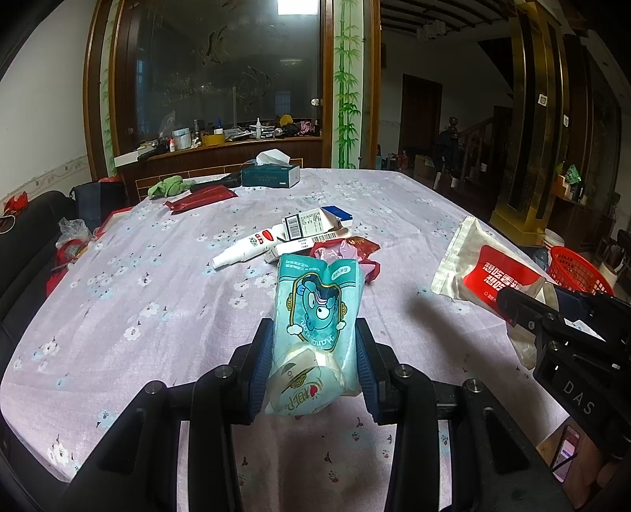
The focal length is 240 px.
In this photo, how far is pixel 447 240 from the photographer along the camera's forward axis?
0.378 meters

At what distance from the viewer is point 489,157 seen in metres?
2.491

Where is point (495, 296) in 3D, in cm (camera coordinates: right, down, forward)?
(12.4, 2.4, 13.2)

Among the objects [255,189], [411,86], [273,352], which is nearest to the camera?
[273,352]

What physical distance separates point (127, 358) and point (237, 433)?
0.138 metres

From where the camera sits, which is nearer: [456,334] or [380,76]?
[456,334]

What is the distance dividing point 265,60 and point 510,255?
4.527ft

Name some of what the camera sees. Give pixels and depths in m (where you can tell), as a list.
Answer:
- phone [566,452]
- teal tissue pack [315,315]: 0.116 m

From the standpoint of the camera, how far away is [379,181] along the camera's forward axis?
27.46 inches

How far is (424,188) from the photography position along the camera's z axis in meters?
0.673

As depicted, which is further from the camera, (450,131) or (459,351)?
(450,131)

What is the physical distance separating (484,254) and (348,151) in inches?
51.23

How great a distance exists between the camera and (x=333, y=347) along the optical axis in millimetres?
106

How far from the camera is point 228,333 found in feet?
0.698

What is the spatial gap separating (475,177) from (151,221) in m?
3.585

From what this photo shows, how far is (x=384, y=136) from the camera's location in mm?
4150

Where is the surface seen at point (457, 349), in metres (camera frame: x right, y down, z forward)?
(0.138, 0.083, 0.193)

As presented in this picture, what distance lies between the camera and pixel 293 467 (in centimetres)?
11.0
